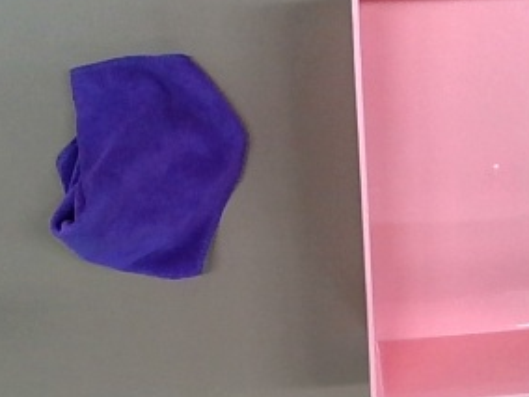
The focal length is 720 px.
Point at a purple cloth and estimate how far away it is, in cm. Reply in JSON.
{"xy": [153, 161], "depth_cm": 56.9}
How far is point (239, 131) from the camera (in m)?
0.580
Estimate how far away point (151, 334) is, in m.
0.631
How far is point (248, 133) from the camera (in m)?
0.585
